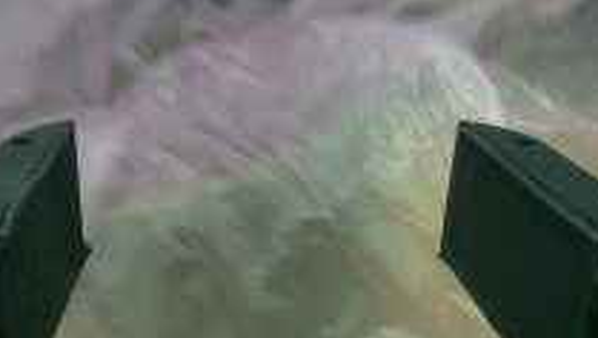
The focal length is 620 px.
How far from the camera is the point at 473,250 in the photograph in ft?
0.371

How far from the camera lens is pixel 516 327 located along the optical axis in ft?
0.315

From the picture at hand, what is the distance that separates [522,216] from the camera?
0.312ft

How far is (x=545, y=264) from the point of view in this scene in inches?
3.52

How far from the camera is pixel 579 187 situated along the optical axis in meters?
0.091

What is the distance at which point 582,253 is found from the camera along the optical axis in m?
0.082

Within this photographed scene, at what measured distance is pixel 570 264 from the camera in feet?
0.275

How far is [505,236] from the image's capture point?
3.93 inches
